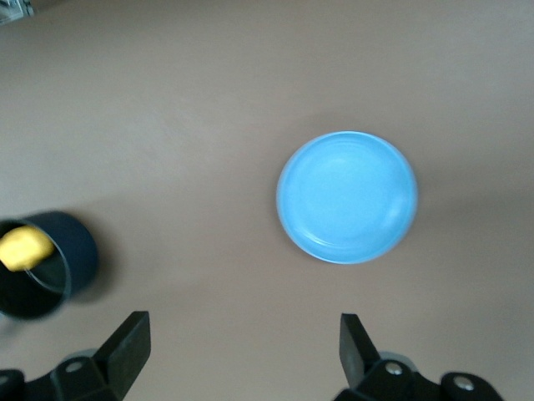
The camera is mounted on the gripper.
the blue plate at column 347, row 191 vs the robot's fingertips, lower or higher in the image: higher
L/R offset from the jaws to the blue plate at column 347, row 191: 134 millimetres right
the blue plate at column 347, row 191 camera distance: 494 millimetres
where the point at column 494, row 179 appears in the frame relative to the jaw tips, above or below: above
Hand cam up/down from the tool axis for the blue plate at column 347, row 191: up
